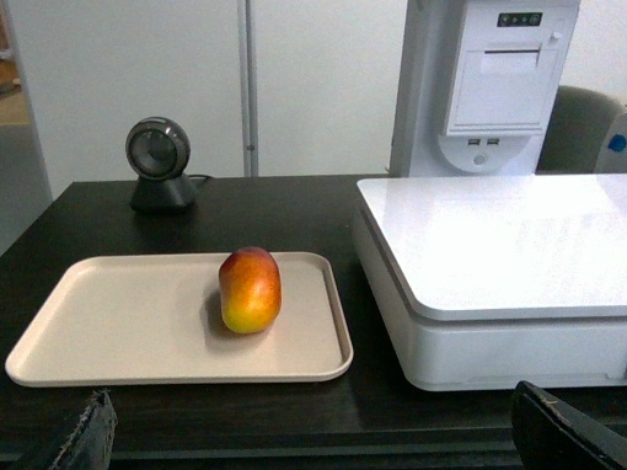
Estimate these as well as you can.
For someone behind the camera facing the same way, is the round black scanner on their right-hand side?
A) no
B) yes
A
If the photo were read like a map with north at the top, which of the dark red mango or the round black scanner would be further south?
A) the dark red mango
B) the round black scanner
A
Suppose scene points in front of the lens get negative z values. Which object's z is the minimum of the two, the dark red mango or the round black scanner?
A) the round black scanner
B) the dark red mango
A
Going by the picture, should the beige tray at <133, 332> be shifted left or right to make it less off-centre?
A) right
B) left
A
